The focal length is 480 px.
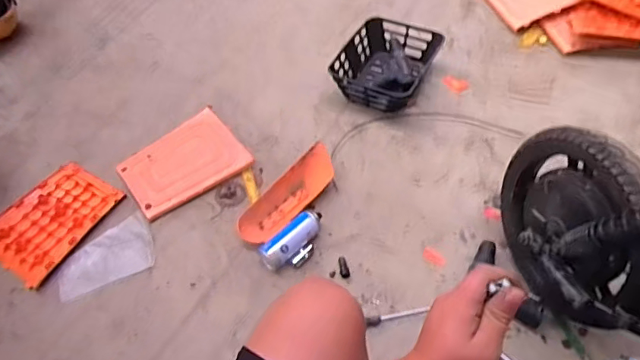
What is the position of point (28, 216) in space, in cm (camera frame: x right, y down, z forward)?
(-77.0, 9.7, 121.5)

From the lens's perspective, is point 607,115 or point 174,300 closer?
point 174,300

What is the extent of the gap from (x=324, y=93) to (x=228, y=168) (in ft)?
1.41

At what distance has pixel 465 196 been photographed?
1315mm

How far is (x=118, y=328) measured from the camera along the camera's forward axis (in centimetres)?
109.0

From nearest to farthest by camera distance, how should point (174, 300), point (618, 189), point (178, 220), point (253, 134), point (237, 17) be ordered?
point (618, 189) → point (174, 300) → point (178, 220) → point (253, 134) → point (237, 17)

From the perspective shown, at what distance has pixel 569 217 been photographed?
3.119 ft

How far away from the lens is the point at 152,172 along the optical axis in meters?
1.34

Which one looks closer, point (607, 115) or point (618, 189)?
point (618, 189)

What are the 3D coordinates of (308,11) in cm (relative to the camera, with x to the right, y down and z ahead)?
(-4.8, -67.9, 193.3)

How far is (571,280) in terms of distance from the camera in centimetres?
85.6

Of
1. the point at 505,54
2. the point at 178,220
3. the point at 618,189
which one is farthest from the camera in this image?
the point at 505,54

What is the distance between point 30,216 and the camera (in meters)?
1.22

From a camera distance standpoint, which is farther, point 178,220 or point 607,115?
point 607,115

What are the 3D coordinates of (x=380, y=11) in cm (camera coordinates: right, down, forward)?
(23.8, -66.6, 192.4)

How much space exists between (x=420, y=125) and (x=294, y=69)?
19.60 inches

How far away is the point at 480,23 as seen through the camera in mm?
1801

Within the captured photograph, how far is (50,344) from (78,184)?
17.82 inches

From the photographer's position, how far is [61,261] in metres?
1.16

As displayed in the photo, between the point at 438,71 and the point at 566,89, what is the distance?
1.317 feet

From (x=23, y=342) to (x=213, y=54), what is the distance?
112.4 cm

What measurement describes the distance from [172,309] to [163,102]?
752mm

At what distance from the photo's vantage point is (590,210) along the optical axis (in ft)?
2.94
